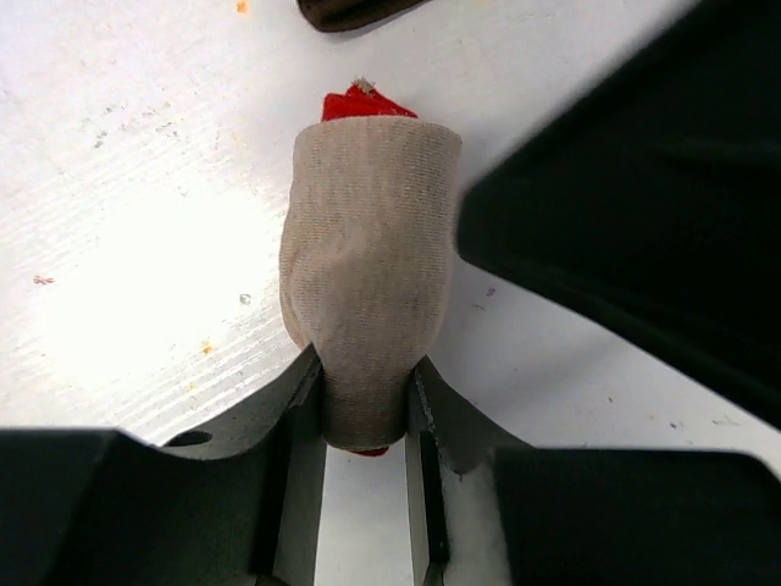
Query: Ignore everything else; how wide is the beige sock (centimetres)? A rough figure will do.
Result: 4
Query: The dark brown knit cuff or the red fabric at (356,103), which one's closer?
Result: red fabric
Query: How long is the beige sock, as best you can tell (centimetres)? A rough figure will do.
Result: 8
